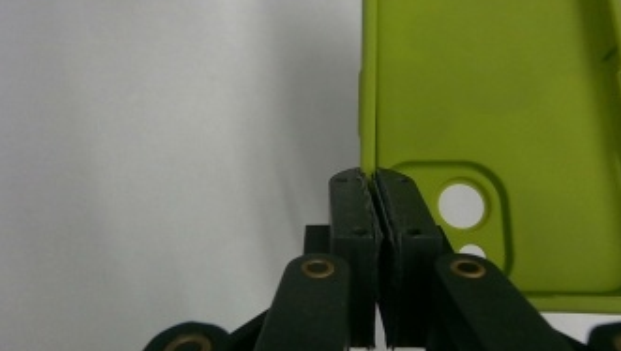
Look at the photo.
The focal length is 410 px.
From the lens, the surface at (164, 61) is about seven inches away.
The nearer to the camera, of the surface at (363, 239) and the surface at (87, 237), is the surface at (363, 239).
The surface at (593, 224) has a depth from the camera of three inches.
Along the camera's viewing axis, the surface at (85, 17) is seven inches out.
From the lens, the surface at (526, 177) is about four inches away.
